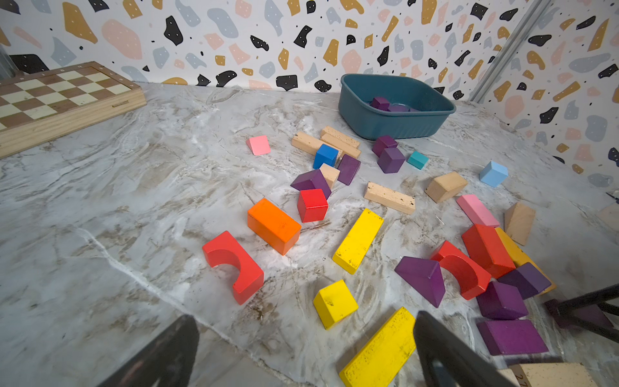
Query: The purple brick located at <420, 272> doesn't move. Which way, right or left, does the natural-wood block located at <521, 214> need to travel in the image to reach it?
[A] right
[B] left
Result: B
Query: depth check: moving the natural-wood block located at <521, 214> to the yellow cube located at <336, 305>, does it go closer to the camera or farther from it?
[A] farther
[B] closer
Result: B
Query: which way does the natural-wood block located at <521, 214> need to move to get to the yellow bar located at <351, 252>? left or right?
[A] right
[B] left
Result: B
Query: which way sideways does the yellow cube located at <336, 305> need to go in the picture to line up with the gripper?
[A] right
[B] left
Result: B
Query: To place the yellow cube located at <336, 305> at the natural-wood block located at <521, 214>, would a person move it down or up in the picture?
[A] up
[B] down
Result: A
